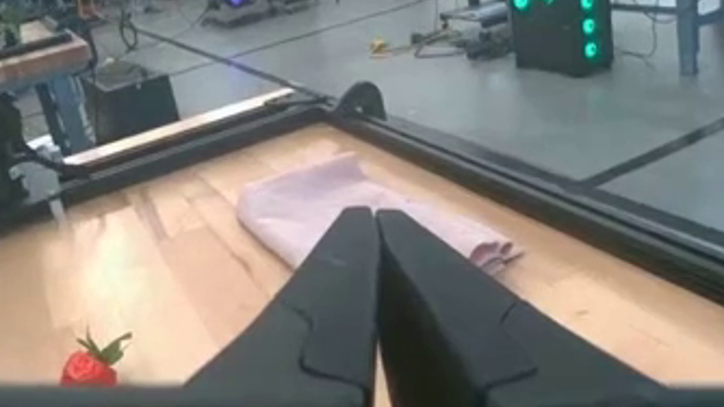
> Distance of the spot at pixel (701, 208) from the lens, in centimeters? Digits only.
232.2
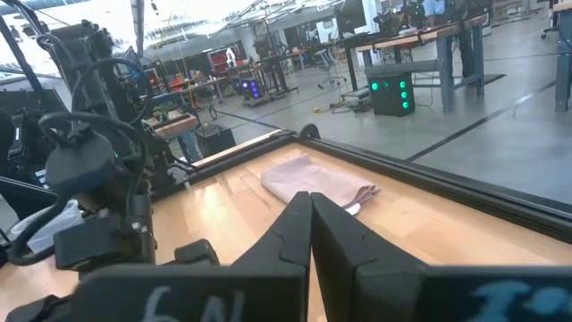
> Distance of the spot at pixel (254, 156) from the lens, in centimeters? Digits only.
79.8
